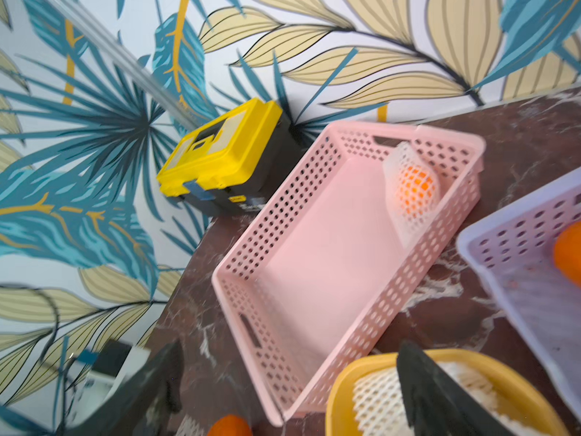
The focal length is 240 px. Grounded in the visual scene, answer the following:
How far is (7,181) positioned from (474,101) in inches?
34.29

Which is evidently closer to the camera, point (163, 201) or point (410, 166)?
point (410, 166)

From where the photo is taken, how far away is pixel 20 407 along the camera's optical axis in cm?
49.8

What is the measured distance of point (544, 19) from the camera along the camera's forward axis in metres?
0.295

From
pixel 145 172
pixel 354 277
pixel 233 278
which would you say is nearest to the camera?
pixel 354 277

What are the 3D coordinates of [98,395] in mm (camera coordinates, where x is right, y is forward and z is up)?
(-185, 235, -160)

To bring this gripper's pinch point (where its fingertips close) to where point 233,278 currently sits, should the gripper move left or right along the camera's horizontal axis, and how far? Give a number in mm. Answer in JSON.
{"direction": "left", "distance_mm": 103}

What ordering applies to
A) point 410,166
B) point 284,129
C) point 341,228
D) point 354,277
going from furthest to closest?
point 284,129 → point 341,228 → point 354,277 → point 410,166

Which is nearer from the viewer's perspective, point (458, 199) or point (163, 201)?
point (458, 199)

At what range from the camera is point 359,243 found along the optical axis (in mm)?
379

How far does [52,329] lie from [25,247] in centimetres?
17.4

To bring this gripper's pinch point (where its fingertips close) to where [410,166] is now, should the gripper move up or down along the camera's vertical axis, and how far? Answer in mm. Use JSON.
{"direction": "up", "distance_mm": 110}

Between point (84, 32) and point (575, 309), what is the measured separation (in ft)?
3.053

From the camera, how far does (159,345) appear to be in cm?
55.9

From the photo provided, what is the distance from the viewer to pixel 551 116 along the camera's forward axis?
308mm

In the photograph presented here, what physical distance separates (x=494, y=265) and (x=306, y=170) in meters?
0.294

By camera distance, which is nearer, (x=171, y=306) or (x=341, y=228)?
(x=341, y=228)

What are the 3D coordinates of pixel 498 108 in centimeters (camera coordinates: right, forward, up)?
(30.1, 35.6, 14.8)

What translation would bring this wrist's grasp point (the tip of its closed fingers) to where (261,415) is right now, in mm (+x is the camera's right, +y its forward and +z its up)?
(-38, 241, -202)

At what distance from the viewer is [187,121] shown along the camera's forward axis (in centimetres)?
72.1

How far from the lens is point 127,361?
0.851 ft

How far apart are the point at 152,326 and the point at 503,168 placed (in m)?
0.821

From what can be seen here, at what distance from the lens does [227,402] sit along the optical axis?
1.243 feet

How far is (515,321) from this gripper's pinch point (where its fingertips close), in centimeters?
17.9

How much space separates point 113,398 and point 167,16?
2.054 feet

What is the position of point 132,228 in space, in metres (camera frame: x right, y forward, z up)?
(-0.415, 0.638, -0.026)

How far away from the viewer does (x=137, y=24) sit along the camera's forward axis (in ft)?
1.732
